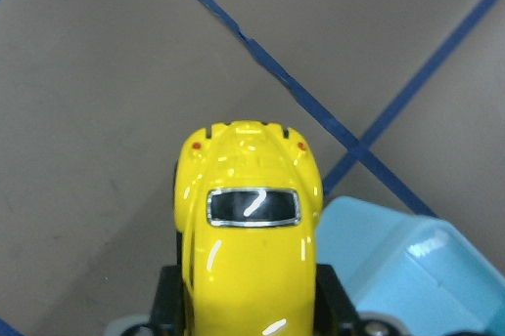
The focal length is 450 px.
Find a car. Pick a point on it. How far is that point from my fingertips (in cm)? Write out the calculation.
Where the fingertips would meet: at (247, 294), depth ≈ 16.0 cm
Car: at (248, 195), depth ≈ 13.7 cm
Ahead = object depth - fingertip depth = 13.7 - 16.0 = -2.3 cm
Right of the fingertips ≈ -0.1 cm
Down from the fingertips ≈ -3.8 cm
Distance = √(ahead² + right² + down²) = √((-2.3)² + (-0.1)² + (-3.8)²) = 4.4 cm
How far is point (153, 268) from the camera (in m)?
0.294
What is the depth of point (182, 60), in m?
0.286
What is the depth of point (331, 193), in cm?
30.6
